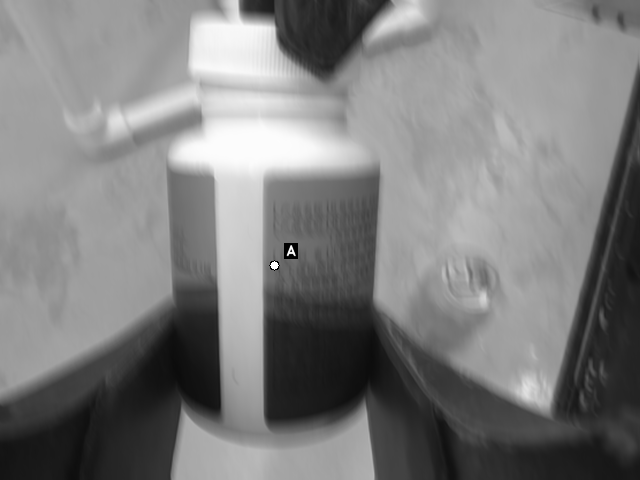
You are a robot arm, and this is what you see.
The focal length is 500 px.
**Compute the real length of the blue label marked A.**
0.055 metres

